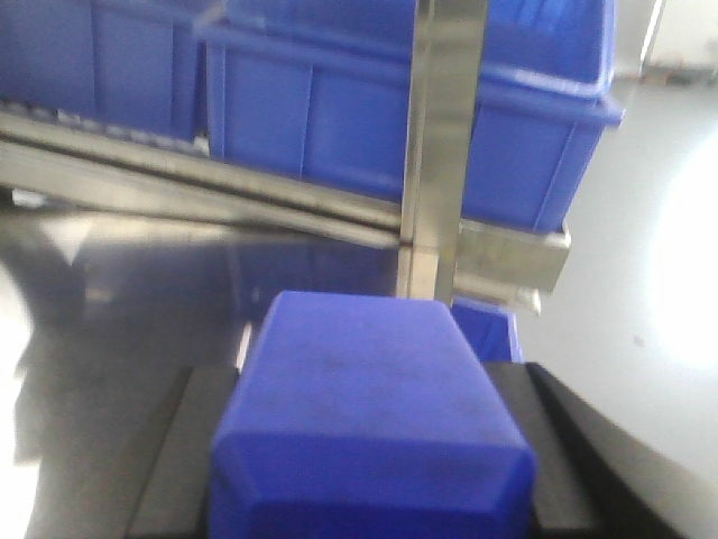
> what depth is the point at 670,201 at
(A) 163.3 centimeters (B) 108.2 centimeters (C) 371.9 centimeters (D) 246.4 centimeters
(D) 246.4 centimeters
> From the camera's point of view, is the point at 181,364 more than 80 centimeters away?
(A) Yes (B) No
(B) No
> Along the viewing direction, how far away is the point at 301,115?
(A) 62.9 centimeters (B) 118.1 centimeters
(A) 62.9 centimeters
> Estimate the distance that separates the point at 181,364 and the point at 668,190.
(A) 267.9 centimeters (B) 483.4 centimeters (C) 148.4 centimeters (D) 872.4 centimeters
(A) 267.9 centimeters
